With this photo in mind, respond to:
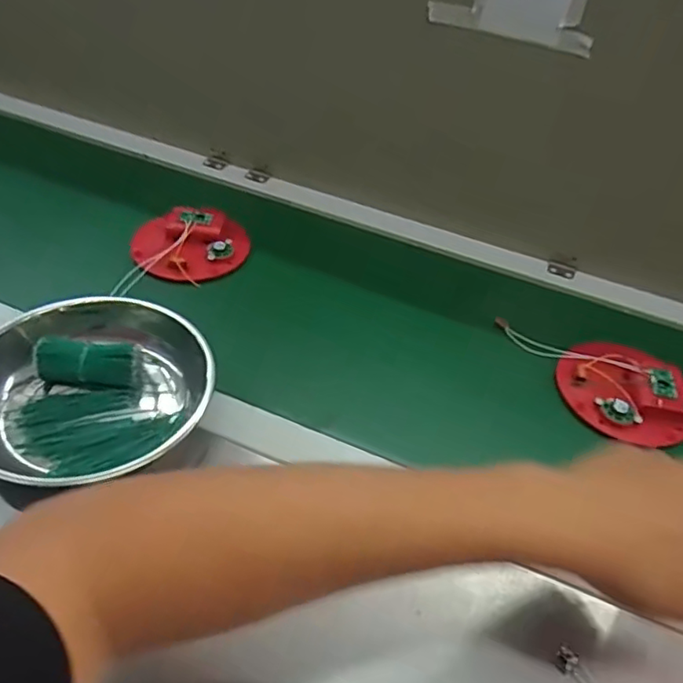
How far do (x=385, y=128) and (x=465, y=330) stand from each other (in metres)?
0.239

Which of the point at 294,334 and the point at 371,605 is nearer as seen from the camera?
the point at 371,605

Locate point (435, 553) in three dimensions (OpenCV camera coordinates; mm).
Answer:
(48, 108, 308)

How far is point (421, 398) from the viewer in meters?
0.620

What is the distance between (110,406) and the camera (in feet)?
1.591

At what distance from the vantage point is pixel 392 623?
0.487 m

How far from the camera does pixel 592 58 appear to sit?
56.5 cm

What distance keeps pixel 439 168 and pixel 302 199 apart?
186mm

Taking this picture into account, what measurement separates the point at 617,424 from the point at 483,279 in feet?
0.633

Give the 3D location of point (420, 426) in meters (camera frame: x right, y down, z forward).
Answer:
(0.080, 0.086, 0.614)

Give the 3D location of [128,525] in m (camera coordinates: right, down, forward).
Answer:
(-0.093, 0.081, 0.265)

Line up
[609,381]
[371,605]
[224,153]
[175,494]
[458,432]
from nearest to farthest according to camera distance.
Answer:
[175,494], [371,605], [609,381], [458,432], [224,153]

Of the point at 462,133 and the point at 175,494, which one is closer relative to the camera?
the point at 175,494

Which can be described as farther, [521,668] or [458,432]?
[458,432]

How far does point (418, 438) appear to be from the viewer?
61.1 cm

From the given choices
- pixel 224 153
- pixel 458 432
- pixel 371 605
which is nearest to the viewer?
pixel 371 605

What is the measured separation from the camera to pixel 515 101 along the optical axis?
1.971 feet

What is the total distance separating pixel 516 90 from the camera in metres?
0.596

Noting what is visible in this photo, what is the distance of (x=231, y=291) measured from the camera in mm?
617

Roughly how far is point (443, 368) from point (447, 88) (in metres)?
0.285

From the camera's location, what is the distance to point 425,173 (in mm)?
660

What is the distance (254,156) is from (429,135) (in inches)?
9.76

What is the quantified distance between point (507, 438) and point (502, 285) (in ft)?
0.509
